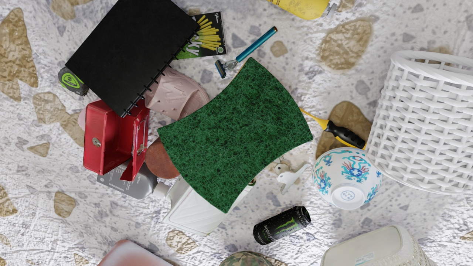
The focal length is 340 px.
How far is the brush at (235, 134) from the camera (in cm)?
65.1
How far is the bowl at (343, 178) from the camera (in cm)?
69.7
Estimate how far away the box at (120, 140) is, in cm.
74.6
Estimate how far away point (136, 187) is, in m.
0.810
